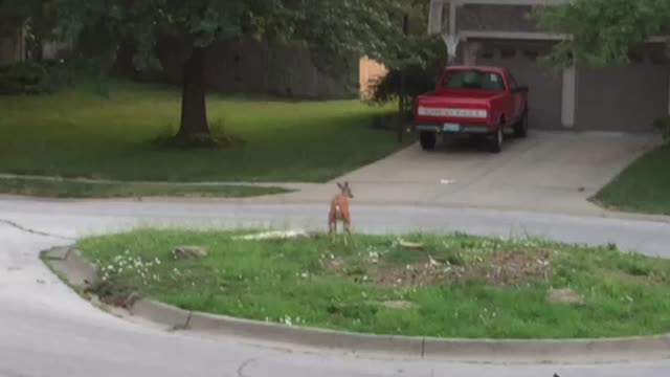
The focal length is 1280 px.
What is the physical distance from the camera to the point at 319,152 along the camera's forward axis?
29.9m

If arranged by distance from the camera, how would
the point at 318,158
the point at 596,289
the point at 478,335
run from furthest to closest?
the point at 318,158
the point at 596,289
the point at 478,335

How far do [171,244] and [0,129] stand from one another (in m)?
21.7

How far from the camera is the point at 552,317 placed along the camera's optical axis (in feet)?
32.9

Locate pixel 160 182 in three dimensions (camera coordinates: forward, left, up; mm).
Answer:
(25312, 3444, 114)

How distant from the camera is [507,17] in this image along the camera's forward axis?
3341 centimetres

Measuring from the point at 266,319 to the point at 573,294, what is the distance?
8.93 ft

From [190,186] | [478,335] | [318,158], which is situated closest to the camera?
[478,335]

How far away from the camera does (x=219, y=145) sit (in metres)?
30.6

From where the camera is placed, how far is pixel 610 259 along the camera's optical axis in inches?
512

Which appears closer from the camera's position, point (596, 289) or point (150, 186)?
point (596, 289)

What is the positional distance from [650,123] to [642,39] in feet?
31.9

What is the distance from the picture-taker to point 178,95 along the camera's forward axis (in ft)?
157

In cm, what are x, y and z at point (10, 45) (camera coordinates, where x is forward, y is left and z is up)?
(5312, 1343, 593)

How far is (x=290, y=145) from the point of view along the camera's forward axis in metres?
31.3

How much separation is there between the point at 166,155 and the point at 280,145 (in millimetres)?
3318

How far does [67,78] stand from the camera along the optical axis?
2778cm

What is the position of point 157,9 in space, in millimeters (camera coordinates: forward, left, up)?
(26484, 3668, 3690)

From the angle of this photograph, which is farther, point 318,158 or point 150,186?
point 318,158

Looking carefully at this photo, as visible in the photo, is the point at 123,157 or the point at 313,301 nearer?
the point at 313,301

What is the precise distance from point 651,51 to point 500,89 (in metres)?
5.05

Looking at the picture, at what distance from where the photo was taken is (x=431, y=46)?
3553 centimetres

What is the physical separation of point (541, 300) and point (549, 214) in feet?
35.3
